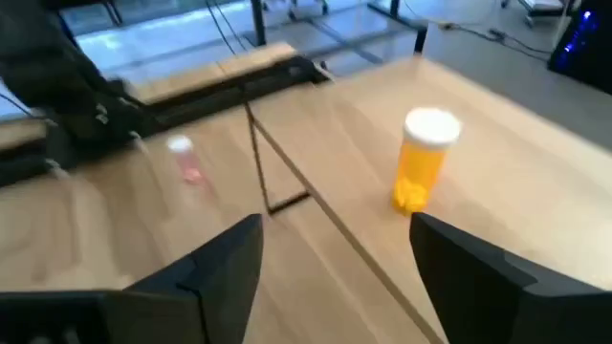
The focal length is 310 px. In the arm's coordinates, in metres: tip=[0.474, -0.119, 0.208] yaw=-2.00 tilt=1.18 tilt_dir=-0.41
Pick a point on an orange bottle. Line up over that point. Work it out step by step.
Orange bottle: at (424, 160)
Spot straight below the gripper: below the image
Error right in the image: about 0.046 m
Error up in the image: about 0.054 m
Image right, in the arm's axes = (cos(yaw), sin(yaw)) = (cos(-2.00), sin(-2.00)) = (-0.416, -0.909)
Image up, in the arm's axes = (-sin(yaw), cos(yaw)) = (0.909, -0.416)
Move = error right * image right + error up * image up = 0.046 * (-0.416, -0.909) + 0.054 * (0.909, -0.416) = (0.030, -0.064) m
New position = tip + move = (0.474, -0.119) + (0.030, -0.064) = (0.504, -0.183) m
Distance to move = sqrt(0.030^2 + (-0.064)^2) = 0.071 m
Lined up already (within 0.02 m)? 0.071 >= 0.02, so no
